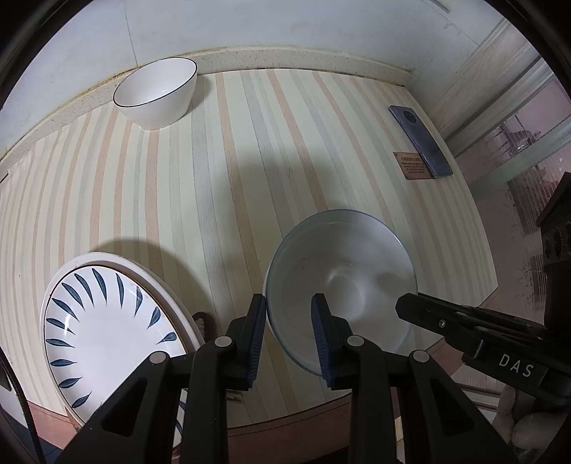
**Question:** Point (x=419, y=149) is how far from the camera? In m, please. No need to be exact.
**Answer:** Maybe 0.29 m.

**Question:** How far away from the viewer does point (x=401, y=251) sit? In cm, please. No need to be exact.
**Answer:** 15 cm.

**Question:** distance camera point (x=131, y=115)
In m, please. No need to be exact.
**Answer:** Roughly 0.17 m.

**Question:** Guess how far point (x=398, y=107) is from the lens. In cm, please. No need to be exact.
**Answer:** The camera is 31 cm from point (x=398, y=107).

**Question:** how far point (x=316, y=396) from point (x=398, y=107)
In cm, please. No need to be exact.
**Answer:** Straight line: 46 cm.

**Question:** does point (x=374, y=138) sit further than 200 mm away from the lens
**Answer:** yes

